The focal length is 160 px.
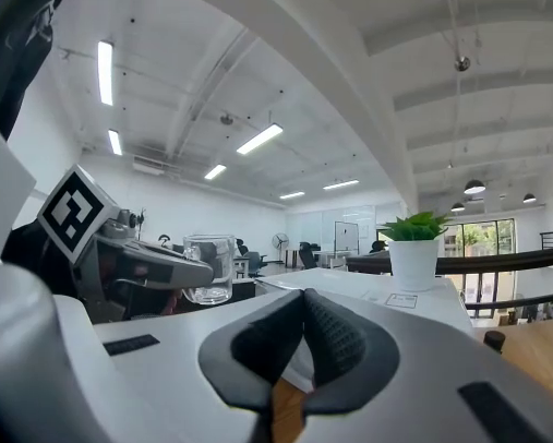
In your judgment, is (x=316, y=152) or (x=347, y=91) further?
(x=316, y=152)

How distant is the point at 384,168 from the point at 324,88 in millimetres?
1776

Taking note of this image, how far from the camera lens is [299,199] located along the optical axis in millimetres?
6958

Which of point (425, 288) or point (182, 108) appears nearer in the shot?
point (425, 288)

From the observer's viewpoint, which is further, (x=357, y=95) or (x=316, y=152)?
(x=316, y=152)

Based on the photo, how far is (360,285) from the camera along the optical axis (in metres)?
0.360

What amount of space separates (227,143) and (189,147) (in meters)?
1.275

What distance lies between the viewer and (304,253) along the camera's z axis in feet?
9.777

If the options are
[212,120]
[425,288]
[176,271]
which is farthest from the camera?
[212,120]

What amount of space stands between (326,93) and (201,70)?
2.405 m

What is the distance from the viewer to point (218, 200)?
20.402ft

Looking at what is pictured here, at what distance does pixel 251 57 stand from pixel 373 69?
204.1 cm

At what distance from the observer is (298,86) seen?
2470 mm

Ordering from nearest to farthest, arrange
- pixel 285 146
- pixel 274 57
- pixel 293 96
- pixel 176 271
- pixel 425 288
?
pixel 176 271, pixel 425 288, pixel 274 57, pixel 293 96, pixel 285 146

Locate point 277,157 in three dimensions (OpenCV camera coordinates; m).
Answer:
(0.001, -2.073, 5.163)

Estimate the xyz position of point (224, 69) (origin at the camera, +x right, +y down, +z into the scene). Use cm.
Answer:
(-94.5, -240.2, 203.5)

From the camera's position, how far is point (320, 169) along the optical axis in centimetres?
593.9

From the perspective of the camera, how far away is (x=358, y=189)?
5.519m

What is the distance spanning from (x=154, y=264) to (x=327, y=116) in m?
4.042

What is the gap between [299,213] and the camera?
22.600 ft

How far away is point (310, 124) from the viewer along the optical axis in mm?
3527

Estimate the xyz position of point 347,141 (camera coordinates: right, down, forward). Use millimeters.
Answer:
(1929, -2229, 3984)

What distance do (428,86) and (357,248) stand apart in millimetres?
5142
